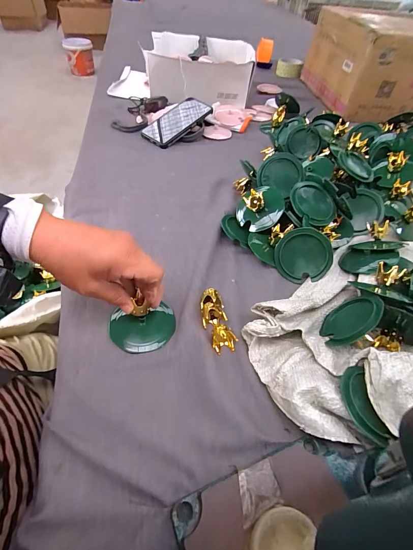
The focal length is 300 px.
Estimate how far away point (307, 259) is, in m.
0.405
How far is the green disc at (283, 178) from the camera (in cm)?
46.6
